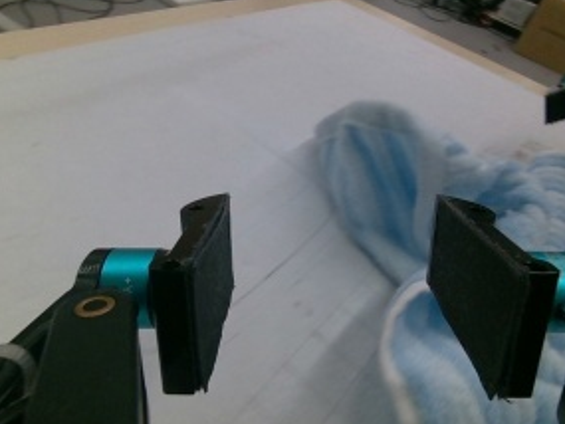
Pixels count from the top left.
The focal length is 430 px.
Compute the depth of the towel @ 385,159 in camera coordinates. ~225 mm
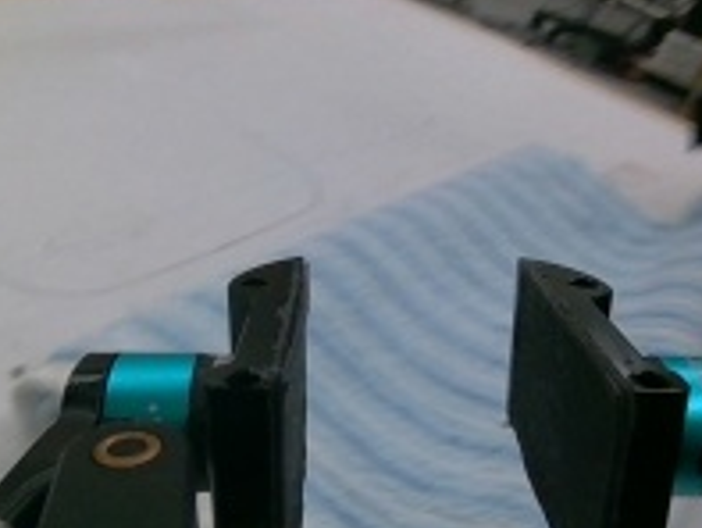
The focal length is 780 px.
Compute the depth of the towel @ 436,397 in camera coordinates. ~227 mm
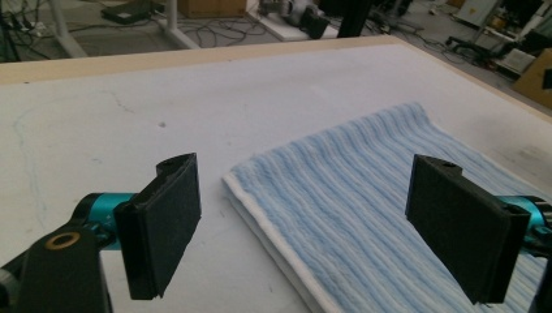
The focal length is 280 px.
Compute the depth of the towel @ 363,196 in camera coordinates. ~227 mm
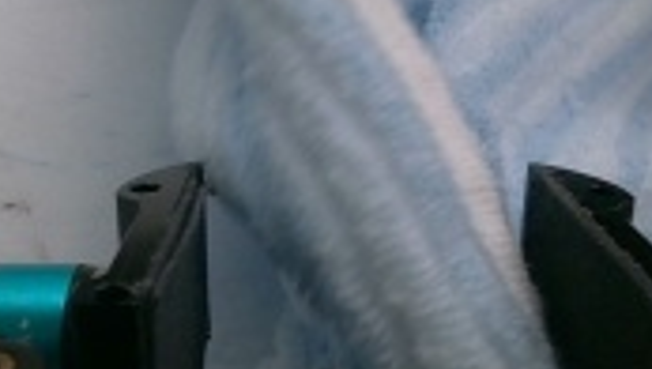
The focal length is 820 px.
Compute the depth of the surface at 457,265 in camera coordinates. ~95 mm
